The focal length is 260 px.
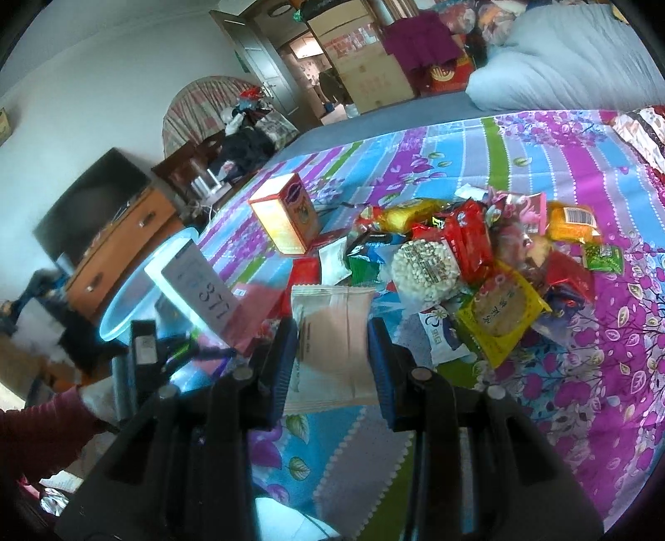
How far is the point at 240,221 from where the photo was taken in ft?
2.50

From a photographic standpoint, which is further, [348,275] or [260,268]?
[260,268]

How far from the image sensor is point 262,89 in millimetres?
1953

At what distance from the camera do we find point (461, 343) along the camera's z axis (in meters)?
0.23

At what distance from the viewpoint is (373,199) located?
0.51 m

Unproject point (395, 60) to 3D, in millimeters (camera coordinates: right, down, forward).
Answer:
(411, -1234, 1147)

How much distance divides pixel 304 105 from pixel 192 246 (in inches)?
115.86

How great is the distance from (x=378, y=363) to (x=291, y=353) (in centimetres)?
3.4

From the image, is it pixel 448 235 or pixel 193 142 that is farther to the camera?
pixel 193 142

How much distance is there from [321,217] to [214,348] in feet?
1.14

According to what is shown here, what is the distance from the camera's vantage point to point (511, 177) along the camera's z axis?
0.36 m

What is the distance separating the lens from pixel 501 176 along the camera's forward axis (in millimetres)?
375

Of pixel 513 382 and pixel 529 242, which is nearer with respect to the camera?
pixel 513 382

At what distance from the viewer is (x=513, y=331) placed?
184mm

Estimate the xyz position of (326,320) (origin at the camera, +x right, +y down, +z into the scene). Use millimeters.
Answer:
(-1, 26, 117)

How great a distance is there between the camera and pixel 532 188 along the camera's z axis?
12.48 inches

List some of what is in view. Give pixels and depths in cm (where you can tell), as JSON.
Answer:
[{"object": "clear plastic tub", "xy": [137, 296]}, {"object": "pillow", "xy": [561, 63]}, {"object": "pale pink snack pouch", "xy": [331, 333], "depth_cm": 11.4}]

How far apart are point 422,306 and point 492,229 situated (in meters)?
0.12
